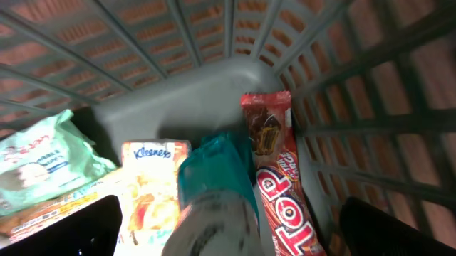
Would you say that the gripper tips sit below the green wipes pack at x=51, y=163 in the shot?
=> Yes.
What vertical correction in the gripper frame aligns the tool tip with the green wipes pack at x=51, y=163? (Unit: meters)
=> 0.046 m down.
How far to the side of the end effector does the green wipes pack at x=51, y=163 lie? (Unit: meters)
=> 0.159 m to the left.
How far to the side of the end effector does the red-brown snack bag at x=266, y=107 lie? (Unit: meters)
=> 0.036 m to the right.
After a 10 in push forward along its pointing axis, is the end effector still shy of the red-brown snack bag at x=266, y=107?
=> No.
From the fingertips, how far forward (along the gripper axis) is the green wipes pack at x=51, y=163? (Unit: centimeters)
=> 9.9 cm.
